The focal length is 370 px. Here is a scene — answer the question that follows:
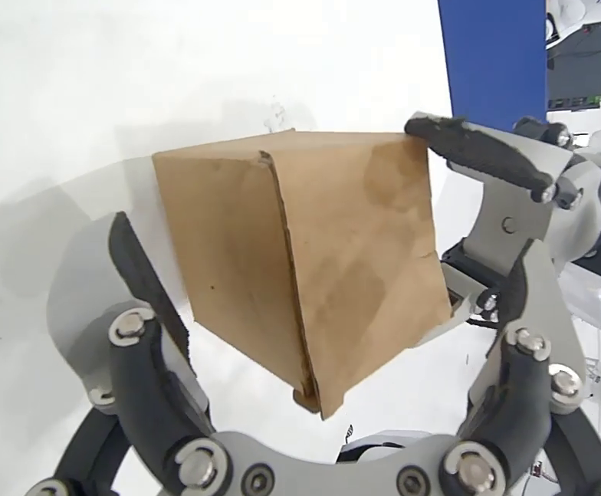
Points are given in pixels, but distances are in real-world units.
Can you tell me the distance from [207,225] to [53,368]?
79mm

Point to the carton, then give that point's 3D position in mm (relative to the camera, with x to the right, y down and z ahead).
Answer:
(316,264), at (5, 5, 115)

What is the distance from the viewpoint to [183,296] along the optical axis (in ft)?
0.62

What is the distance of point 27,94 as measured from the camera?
127mm

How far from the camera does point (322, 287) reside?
0.12 m

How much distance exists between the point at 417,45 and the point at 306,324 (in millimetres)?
426

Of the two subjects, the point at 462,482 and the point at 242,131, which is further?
the point at 242,131

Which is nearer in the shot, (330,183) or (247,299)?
(330,183)

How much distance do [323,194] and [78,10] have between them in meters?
0.12

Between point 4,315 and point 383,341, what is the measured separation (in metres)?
0.13

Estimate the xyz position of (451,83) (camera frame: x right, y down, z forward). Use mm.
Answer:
(440, -483, 1009)

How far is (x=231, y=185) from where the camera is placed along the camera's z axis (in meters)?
0.12

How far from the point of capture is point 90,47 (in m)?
0.14

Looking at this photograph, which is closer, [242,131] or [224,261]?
[224,261]

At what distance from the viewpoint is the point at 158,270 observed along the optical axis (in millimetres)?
177

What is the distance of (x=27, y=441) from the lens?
0.14 meters

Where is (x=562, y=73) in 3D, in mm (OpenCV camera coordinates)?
(3027, -2024, 3807)

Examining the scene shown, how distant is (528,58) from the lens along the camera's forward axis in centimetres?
86.4
